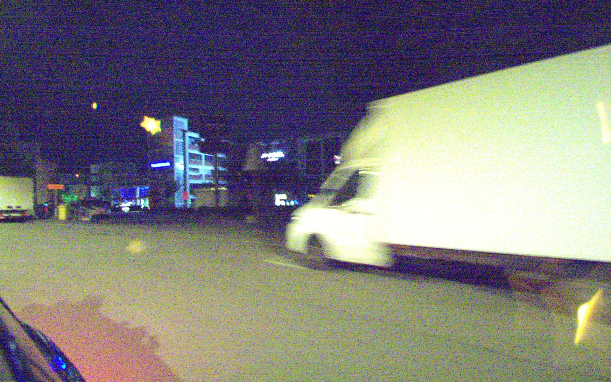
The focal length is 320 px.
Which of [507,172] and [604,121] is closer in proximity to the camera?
[604,121]

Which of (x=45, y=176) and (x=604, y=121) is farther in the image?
(x=45, y=176)

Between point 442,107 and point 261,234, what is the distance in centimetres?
946

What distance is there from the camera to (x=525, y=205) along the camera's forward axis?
412cm

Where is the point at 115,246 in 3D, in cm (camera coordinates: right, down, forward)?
(-590, 176, 1012)

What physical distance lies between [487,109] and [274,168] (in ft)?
88.4

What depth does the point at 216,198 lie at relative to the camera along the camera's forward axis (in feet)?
99.3

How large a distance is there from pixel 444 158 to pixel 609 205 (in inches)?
74.3

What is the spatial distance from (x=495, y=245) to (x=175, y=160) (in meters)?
71.2

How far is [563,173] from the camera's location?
3865 mm

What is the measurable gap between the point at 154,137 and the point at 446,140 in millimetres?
76147

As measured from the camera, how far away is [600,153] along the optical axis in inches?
144

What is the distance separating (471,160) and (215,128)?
27870 mm

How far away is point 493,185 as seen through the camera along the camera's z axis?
14.4 ft

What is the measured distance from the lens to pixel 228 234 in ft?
43.6

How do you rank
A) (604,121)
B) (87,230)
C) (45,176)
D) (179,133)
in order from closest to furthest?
1. (604,121)
2. (87,230)
3. (45,176)
4. (179,133)

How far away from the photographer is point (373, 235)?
5637mm

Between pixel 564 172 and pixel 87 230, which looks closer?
pixel 564 172

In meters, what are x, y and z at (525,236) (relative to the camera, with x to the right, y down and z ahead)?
(2.89, 0.59, 4.09)

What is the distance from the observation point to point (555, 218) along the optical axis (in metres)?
3.89

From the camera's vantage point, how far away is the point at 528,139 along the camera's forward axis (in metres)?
4.10

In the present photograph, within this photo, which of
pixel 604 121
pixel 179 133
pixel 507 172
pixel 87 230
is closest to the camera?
pixel 604 121

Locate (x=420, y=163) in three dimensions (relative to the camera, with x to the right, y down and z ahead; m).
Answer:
(1.90, -0.41, 5.03)
